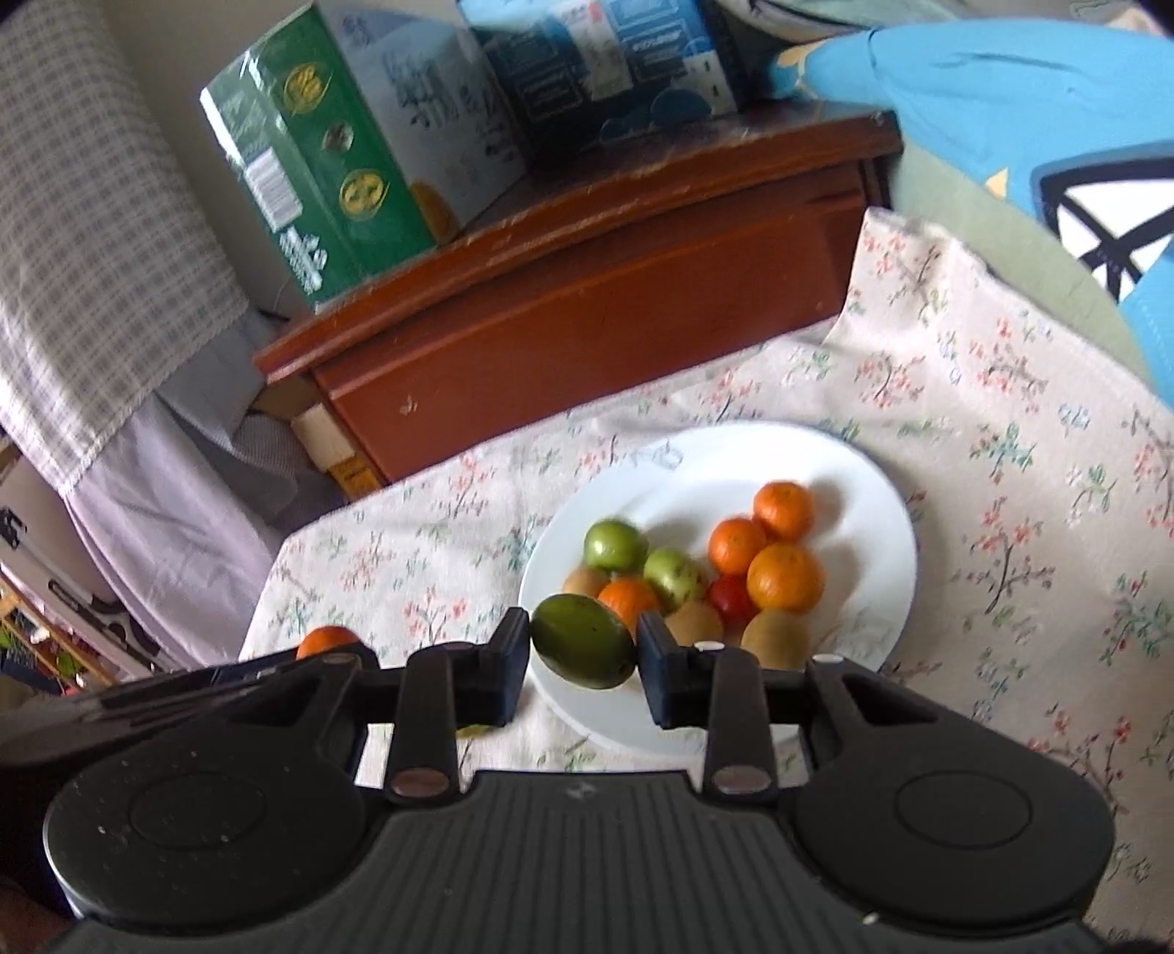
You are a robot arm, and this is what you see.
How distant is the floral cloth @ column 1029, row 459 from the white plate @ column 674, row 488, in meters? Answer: 0.212 meters.
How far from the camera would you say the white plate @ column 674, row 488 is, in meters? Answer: 0.320 meters.
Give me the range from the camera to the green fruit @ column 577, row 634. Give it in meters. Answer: 0.134 meters.
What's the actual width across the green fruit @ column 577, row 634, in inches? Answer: 1.2 inches.
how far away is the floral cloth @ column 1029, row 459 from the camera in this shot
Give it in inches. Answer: 8.7 inches.
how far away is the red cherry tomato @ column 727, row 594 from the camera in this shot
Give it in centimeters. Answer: 23.7 centimeters.
